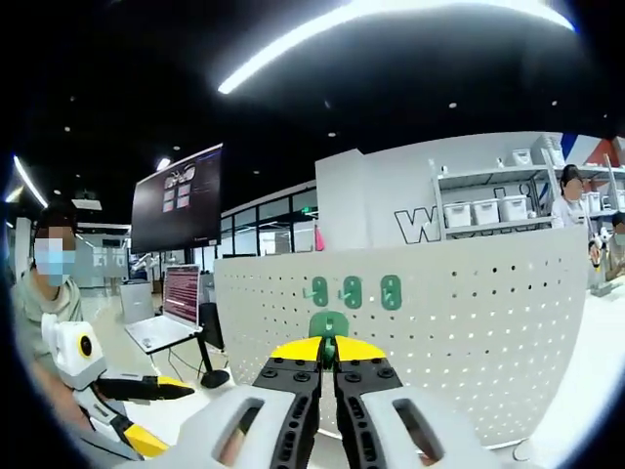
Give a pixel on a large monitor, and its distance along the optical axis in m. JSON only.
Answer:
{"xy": [179, 200], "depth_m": 0.612}

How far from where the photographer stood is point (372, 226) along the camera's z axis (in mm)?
2791

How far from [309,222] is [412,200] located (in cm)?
206.3

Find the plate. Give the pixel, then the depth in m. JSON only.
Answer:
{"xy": [470, 323], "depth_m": 0.183}

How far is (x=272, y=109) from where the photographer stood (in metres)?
2.040

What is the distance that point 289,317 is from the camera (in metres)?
0.322

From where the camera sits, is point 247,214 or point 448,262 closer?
point 448,262

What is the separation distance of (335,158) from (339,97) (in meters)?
1.130

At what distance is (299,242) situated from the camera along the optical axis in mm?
4065

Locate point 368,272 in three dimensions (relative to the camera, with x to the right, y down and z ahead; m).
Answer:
(0.056, 0.039, 0.253)

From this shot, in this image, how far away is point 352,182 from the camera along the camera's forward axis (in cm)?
283.7

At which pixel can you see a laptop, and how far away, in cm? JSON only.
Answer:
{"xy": [171, 312], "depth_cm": 68.6}

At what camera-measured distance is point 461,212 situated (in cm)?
171.2

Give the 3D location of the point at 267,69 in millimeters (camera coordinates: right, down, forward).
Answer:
(-550, -1649, 1427)

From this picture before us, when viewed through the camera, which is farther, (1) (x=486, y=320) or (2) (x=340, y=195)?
(2) (x=340, y=195)

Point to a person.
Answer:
(43, 293)

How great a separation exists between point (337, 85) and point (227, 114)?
1.328 m

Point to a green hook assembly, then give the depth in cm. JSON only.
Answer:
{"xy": [329, 323], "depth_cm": 12.3}

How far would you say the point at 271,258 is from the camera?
341mm

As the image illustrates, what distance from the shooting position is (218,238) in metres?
0.574

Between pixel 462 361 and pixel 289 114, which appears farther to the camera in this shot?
pixel 289 114

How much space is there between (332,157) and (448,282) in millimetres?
3098
